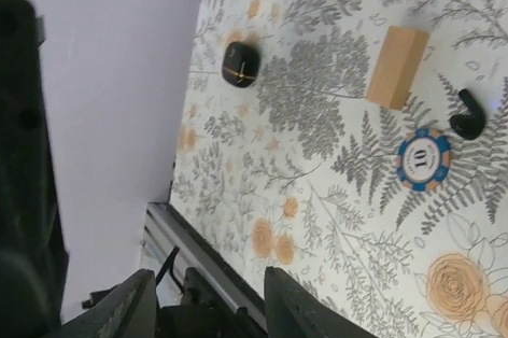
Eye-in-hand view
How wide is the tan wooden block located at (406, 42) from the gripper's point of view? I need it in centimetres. 2.6 cm
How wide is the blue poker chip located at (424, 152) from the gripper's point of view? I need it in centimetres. 3.5 cm
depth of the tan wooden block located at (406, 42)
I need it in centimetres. It's about 29.3 cm away.
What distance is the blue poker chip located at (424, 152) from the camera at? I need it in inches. About 11.4 in.
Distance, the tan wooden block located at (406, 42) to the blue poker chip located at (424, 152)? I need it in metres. It's about 0.071 m.
